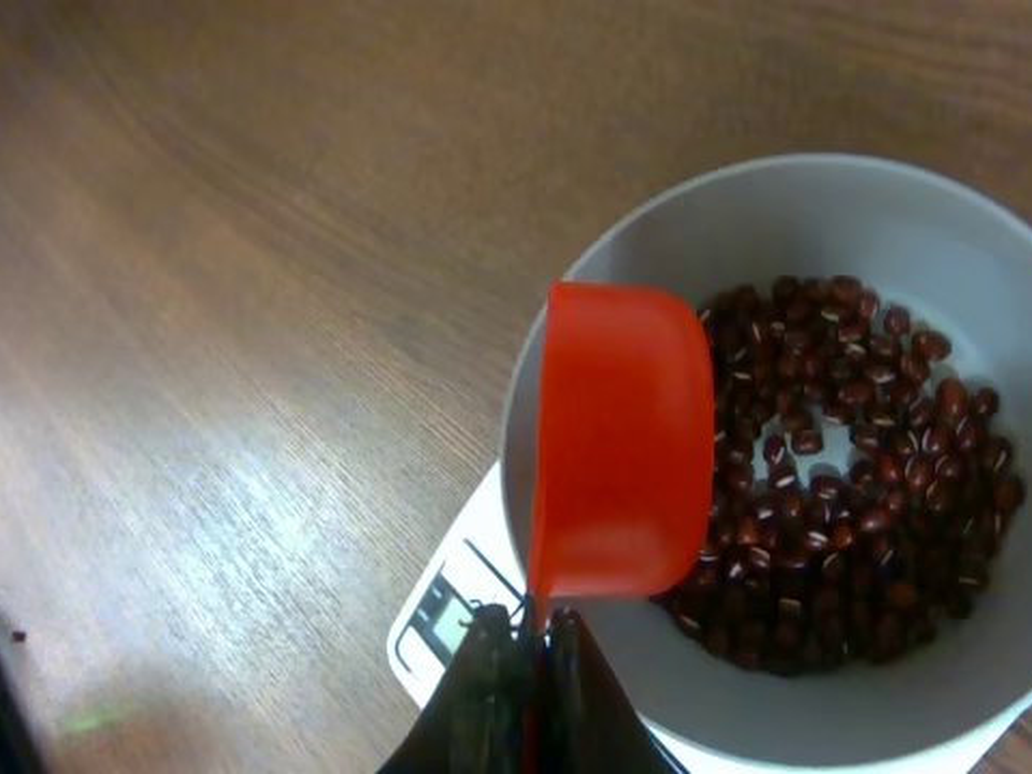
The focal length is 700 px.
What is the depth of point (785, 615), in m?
0.160
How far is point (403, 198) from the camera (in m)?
0.319
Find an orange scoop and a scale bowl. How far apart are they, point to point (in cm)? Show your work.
Orange scoop: at (624, 426), depth: about 10.8 cm
Scale bowl: at (869, 218), depth: about 14.9 cm
Difference across the image: about 7.1 cm
Depth difference = 14.9 - 10.8 = 4.1 cm
Distance = sqrt(difference across the image^2 + depth difference^2) = sqrt(7.1^2 + 4.1^2) = 8.2 cm
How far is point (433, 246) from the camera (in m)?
0.305
